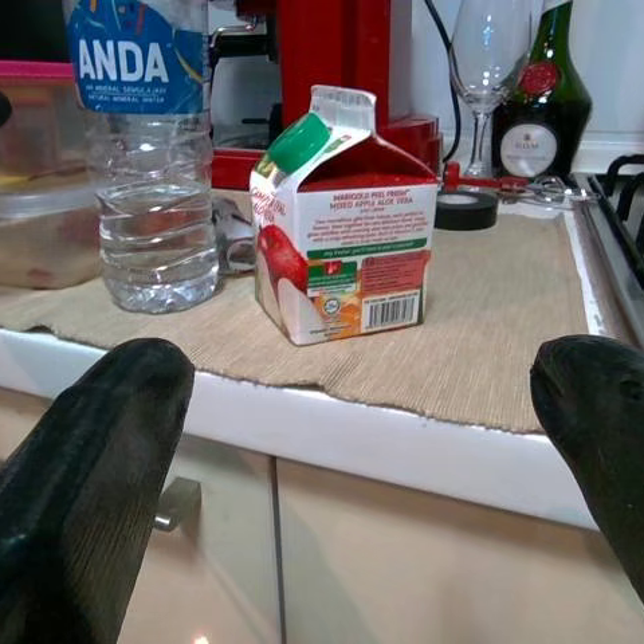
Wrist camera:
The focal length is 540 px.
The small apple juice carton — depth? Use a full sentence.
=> The distance between the lens and the small apple juice carton is 0.227 m.
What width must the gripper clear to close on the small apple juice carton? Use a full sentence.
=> The small apple juice carton is approximately 0.084 m in width.
